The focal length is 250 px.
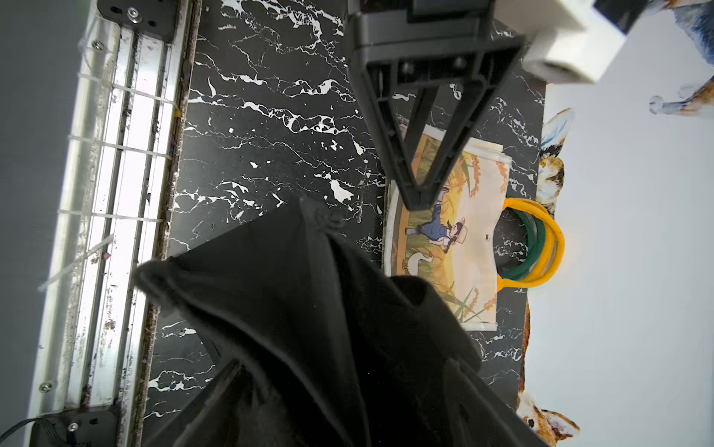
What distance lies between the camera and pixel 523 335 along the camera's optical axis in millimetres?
573

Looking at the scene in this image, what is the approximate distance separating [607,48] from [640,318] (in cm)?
53.7

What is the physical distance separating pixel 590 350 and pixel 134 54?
0.85 metres

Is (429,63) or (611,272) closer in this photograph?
(429,63)

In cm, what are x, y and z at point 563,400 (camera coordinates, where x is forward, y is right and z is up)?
(51.4, 44.9, -33.4)

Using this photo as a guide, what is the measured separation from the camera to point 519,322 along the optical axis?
0.57 m

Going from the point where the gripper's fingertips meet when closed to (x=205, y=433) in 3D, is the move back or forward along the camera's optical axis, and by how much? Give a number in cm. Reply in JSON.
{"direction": "back", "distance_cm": 3.1}

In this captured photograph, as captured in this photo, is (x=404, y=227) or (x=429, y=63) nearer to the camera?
(x=429, y=63)

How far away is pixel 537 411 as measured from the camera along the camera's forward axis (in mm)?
554

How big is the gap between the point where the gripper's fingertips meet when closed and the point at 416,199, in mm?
88

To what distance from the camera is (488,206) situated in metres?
0.49

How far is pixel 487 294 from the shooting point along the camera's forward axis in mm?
477

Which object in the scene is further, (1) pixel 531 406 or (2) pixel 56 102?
(1) pixel 531 406

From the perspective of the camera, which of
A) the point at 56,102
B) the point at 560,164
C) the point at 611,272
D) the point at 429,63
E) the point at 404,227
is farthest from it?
the point at 560,164

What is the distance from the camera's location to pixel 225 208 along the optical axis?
1.095ft

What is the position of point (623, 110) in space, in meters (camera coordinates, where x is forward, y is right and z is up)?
(0.465, 0.517, 0.202)

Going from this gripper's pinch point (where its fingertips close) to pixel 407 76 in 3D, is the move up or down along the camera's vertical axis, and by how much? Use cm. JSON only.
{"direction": "up", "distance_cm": 10.7}

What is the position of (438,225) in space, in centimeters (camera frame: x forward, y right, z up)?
(45.0, 16.5, 0.2)

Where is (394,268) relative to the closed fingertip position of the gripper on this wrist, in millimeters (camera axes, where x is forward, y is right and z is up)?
(317, 77, -14)

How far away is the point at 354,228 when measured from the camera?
0.41 metres

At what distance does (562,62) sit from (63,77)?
446 millimetres

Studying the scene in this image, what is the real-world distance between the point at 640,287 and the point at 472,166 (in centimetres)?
34.1

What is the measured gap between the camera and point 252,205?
34.6 centimetres

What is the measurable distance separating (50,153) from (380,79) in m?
0.37

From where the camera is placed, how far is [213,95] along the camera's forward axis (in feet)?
1.07

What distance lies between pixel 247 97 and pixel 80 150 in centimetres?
19.3

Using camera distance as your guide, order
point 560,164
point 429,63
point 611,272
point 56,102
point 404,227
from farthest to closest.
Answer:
point 560,164
point 611,272
point 404,227
point 56,102
point 429,63
